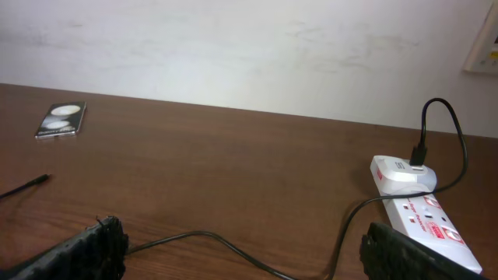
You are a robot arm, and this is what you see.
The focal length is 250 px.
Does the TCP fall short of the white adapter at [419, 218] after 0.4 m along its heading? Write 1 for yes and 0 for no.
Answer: 0
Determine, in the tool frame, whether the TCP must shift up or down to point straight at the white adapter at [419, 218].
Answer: Move the gripper down.
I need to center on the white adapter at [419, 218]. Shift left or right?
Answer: That's right.
